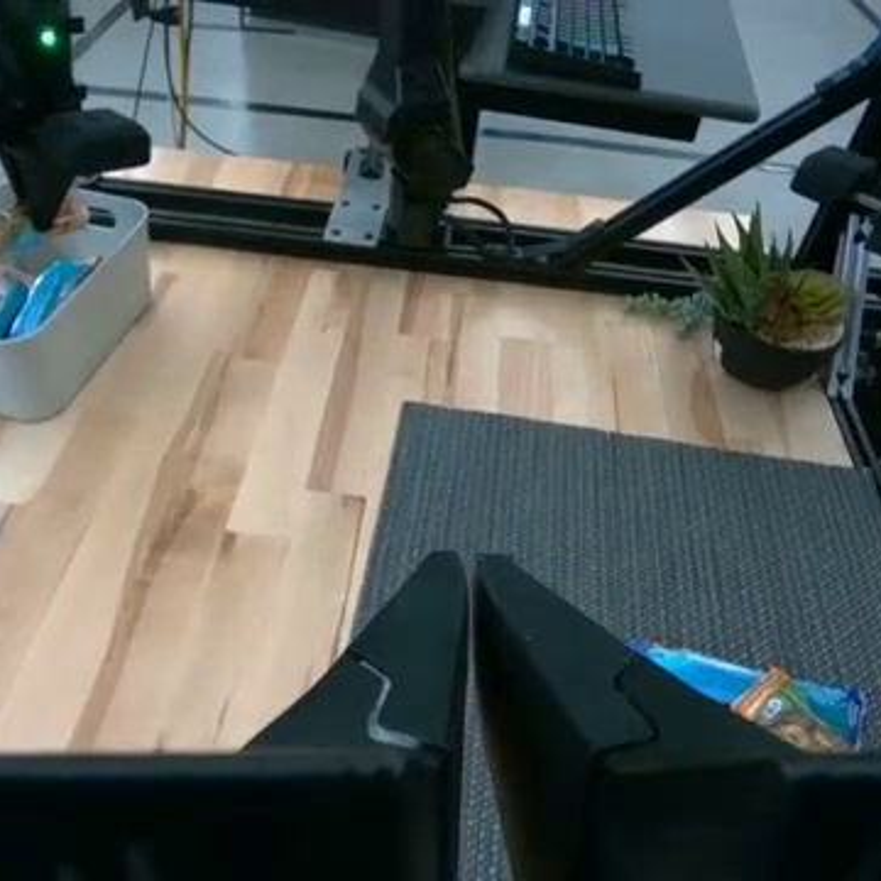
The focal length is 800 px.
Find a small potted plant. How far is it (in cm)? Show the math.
Position in the image: (776, 304)
Edge pixels: (710, 259), (821, 363)
Apparent span = √((821 − 710)² + (363 − 259)²) = 152 px
Real span ≈ 11.8 cm
Depth = focal length × real span / apparent span = 800 × 11.8 / 152 = 62.1 cm
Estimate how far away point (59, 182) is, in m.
0.544
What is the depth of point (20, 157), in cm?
52.6
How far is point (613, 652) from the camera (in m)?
0.075
